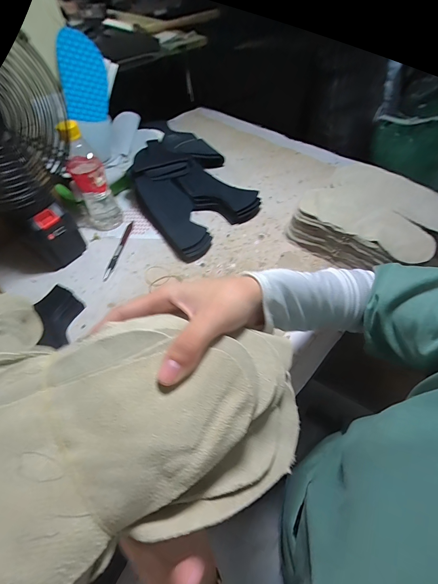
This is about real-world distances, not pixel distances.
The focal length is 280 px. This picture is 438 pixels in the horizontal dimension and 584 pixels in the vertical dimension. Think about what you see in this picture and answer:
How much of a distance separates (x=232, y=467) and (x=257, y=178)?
586mm

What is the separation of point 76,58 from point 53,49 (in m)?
0.041

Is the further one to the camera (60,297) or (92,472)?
(60,297)

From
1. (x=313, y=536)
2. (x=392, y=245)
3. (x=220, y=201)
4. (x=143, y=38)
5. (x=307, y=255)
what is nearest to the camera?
(x=313, y=536)

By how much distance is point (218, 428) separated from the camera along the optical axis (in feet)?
0.560

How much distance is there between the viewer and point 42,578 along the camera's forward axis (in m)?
0.131

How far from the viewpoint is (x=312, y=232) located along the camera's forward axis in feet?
1.536

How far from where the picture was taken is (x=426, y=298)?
0.901 feet

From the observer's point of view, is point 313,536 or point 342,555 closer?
point 342,555

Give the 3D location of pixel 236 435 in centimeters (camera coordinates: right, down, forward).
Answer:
(1.1, 8.9, 17.3)

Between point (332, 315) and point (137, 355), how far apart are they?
0.693 ft

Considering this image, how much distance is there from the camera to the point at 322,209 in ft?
1.494

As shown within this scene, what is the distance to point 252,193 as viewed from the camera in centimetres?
55.8

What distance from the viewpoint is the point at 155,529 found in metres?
0.158

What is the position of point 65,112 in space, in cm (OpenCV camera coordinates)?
(-32.4, -38.0, 59.2)

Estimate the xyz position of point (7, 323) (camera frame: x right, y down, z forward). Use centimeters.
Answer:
(-25.3, 3.8, 33.7)

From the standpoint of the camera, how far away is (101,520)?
5.74 inches

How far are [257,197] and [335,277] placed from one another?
1.005ft

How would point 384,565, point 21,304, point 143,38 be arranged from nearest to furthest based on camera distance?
1. point 384,565
2. point 21,304
3. point 143,38

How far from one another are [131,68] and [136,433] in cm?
121.6

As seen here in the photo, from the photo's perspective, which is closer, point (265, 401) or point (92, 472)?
point (92, 472)

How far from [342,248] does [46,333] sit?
46.4 centimetres

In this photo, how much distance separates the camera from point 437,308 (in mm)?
259
